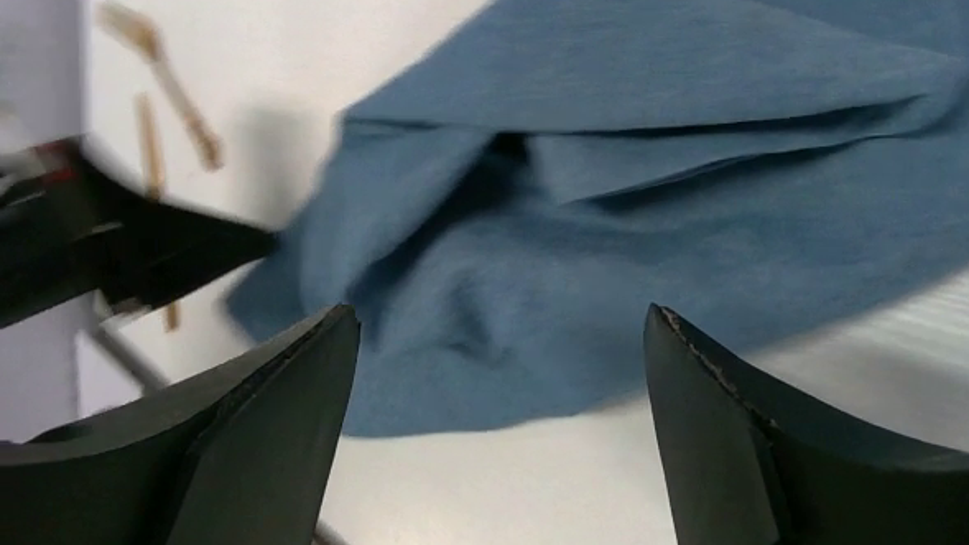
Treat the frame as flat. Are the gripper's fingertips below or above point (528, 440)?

above

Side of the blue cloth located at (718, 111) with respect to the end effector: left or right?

right

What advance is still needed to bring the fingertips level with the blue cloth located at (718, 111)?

7.2 cm

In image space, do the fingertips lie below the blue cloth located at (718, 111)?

yes

